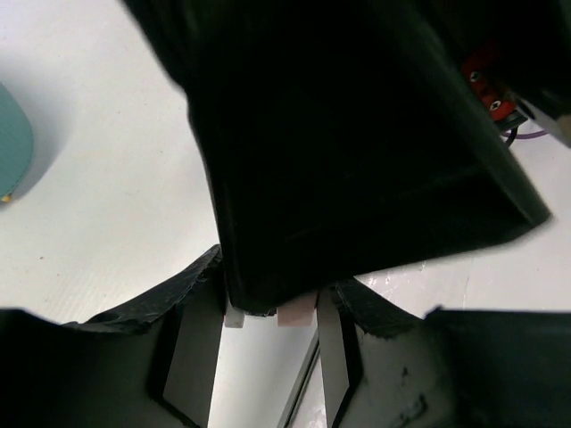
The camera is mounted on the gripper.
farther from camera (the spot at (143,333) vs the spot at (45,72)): The spot at (45,72)
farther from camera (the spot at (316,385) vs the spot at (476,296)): The spot at (476,296)
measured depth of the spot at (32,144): 336 mm
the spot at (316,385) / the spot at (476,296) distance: 234 mm
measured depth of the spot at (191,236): 372 mm
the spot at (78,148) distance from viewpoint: 368 mm
